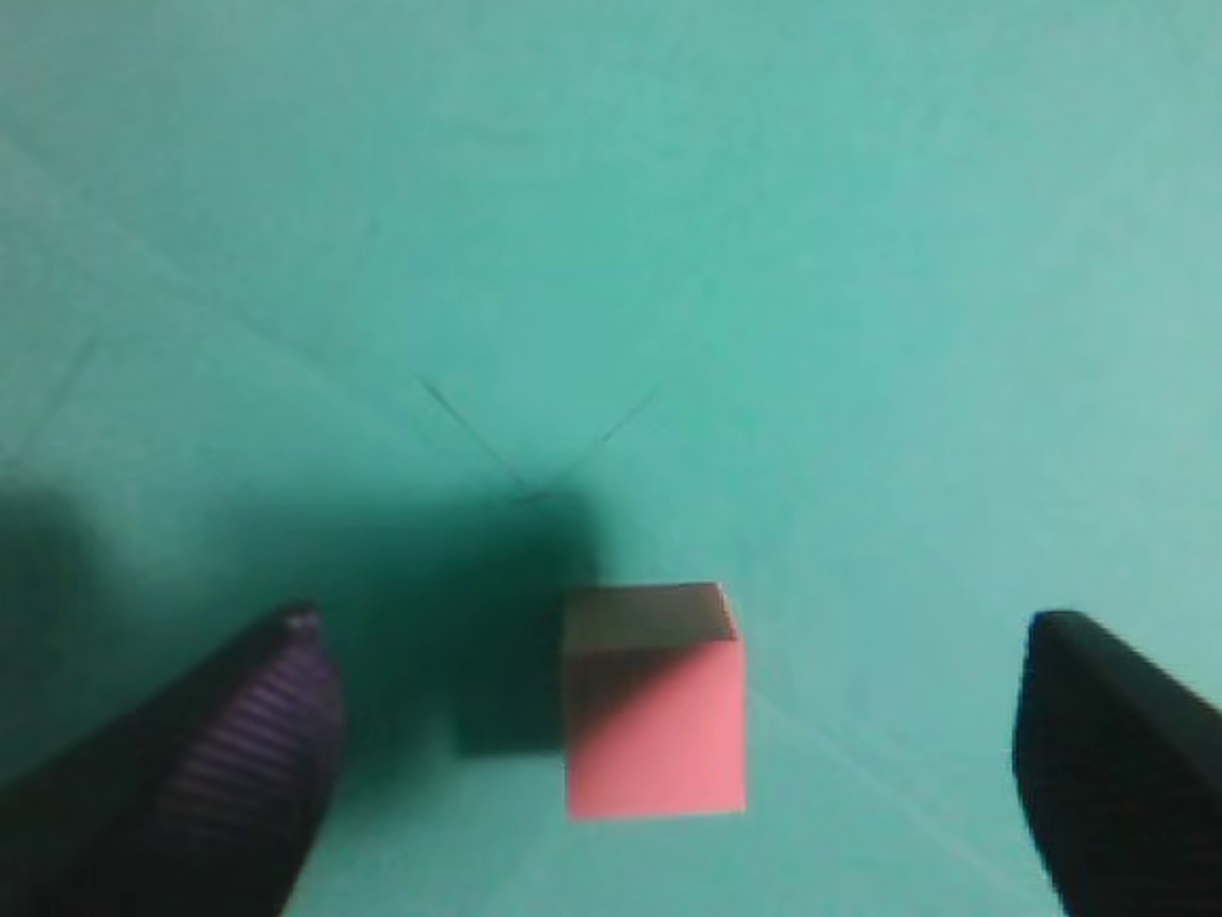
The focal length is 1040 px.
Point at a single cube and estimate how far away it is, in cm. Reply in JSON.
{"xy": [654, 699], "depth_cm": 17.4}
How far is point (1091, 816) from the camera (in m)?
0.100
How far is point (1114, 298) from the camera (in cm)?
20.1
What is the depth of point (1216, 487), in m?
0.212
